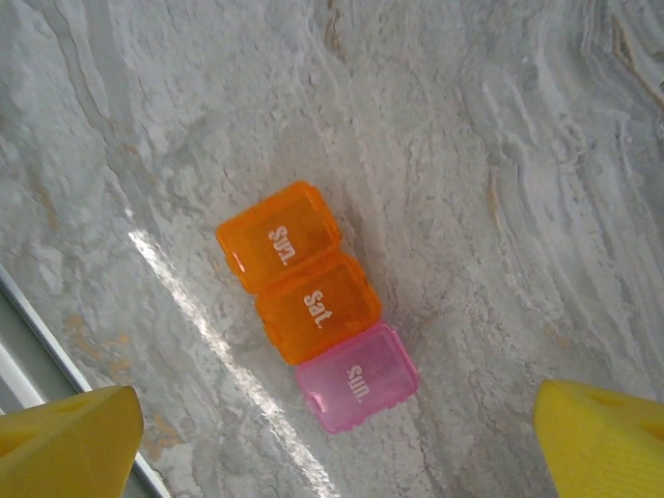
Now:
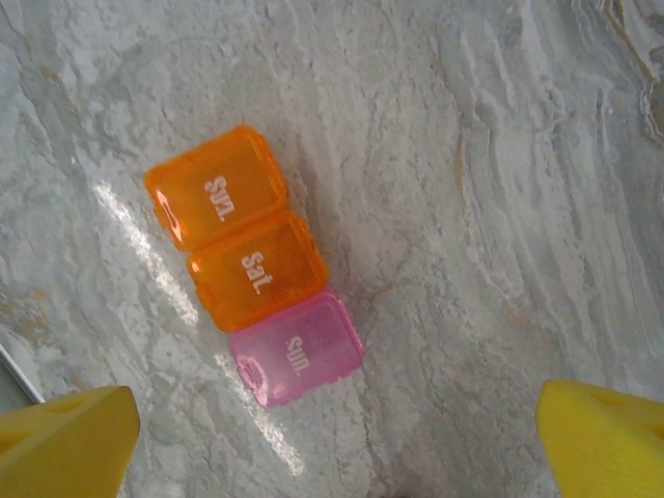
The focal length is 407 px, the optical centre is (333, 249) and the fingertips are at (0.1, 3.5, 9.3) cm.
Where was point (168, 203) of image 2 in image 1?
[237, 252]
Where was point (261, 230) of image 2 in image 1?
[320, 271]
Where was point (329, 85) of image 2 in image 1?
[368, 138]
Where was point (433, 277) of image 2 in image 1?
[476, 304]
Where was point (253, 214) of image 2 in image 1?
[312, 257]
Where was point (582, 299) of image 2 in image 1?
[622, 317]
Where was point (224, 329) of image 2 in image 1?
[290, 362]
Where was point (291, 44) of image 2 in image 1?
[332, 105]
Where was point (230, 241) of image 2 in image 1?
[293, 282]
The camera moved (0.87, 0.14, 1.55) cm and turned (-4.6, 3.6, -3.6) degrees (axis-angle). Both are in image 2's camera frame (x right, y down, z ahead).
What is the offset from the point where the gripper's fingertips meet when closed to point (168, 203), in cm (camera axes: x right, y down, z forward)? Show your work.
Same point in image 1: (237, 252)
Lens distortion: small
Without the rotation = (237, 252) rotated by (4.6, -3.6, 3.6) degrees = (210, 212)
Parallax in x = 210 - 168 = 42 px
Pixels from centre = 210 - 333 = -123 px
Depth = (focal length · move right - pixels from centre · move ahead) / parallax = (407 · 0.87 - (-123) · 1.55) / 42 = (354.09 - (-190.65)) / 42 = 544.74 / 42 = 13.0 cm
Right of the camera = (x - centre x) · depth / focal length = (168 - 333) · 13.0 / 407 = -5.3 cm
Down from the camera = (y - centre y) · depth / focal length = (203 - 249) · 13.0 / 407 = -1.5 cm
Offset = (right, down, depth) - fingertips = (-5.3, -1.5, 13.0) - (0.1, 3.5, 9.3) = (-5.4, -5.0, 3.7) cm
Is that point where the fingertips would close? no
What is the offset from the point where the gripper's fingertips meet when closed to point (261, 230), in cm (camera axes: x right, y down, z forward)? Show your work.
Same point in image 1: (320, 271)
Lens distortion: small
Without the rotation = (320, 271) rotated by (4.6, -3.6, 3.6) degrees = (294, 237)
Parallax in x = 294 - 261 = 33 px
Pixels from centre = 294 - 333 = -39 px
Depth = (focal length · move right - pixels from centre · move ahead) / parallax = (407 · 0.87 - (-39) · 1.55) / 33 = (354.09 - (-60.45)) / 33 = 414.54 / 33 = 12.6 cm
Right of the camera = (x - centre x) · depth / focal length = (261 - 333) · 12.6 / 407 = -2.2 cm
Down from the camera = (y - centre y) · depth / focal length = (230 - 249) · 12.6 / 407 = -0.6 cm
Offset = (right, down, depth) - fingertips = (-2.2, -0.6, 12.6) - (0.1, 3.5, 9.3) = (-2.3, -4.1, 3.3) cm
Is that point where the fingertips would close? no
